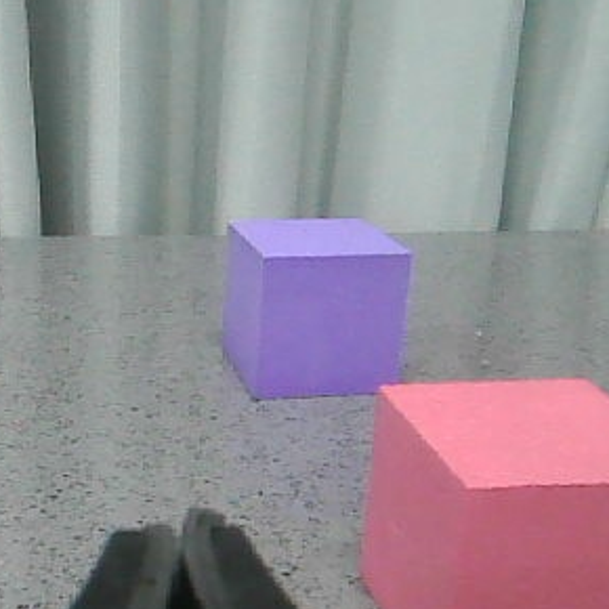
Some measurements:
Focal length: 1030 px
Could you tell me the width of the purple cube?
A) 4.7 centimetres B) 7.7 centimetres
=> B)
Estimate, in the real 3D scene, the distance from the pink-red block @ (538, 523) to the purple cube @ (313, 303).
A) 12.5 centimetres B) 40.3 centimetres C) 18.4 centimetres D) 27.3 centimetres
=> C)
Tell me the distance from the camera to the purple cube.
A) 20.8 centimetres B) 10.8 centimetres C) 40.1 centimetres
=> C)
